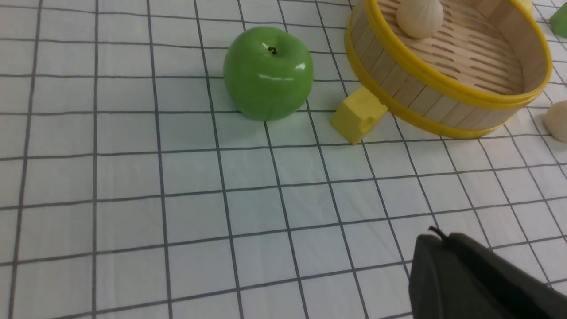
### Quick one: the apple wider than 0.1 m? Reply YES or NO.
NO

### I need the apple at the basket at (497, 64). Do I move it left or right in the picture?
right

